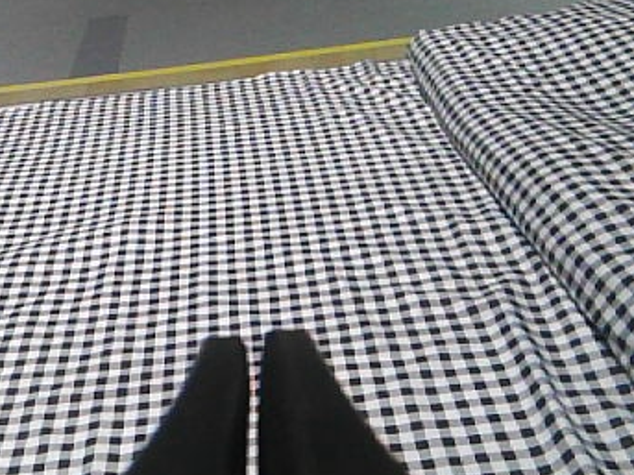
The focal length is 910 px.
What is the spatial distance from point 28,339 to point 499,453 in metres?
0.458

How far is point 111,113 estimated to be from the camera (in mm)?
1383

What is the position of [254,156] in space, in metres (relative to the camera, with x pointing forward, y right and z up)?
(1.208, -0.083, 0.107)

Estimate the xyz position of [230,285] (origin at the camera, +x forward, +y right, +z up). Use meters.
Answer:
(0.946, -0.090, -0.050)

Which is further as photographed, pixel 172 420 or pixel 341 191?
pixel 341 191

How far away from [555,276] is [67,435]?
0.472 m

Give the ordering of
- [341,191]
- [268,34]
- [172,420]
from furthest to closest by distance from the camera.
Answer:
[268,34] → [341,191] → [172,420]

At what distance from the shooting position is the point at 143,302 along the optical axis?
93.4 cm

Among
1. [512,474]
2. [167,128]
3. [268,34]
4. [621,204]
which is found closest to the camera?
[512,474]

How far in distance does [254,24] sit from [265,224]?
2340 mm

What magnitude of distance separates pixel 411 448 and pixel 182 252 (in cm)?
38.7

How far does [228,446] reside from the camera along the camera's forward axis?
90mm

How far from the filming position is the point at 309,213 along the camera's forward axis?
1.061m

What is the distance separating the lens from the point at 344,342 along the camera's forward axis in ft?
2.787

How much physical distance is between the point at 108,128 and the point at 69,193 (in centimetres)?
20.5

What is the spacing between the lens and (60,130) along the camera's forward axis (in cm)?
135.0

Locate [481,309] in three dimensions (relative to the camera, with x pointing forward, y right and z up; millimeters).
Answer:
(873, 152, -66)

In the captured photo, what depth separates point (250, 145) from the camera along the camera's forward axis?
1.238m

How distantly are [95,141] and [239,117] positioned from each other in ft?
0.696

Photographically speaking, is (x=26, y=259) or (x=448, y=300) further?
(x=26, y=259)

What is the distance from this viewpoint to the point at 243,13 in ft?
11.080

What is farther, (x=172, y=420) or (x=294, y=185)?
(x=294, y=185)

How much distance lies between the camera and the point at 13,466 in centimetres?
74.2
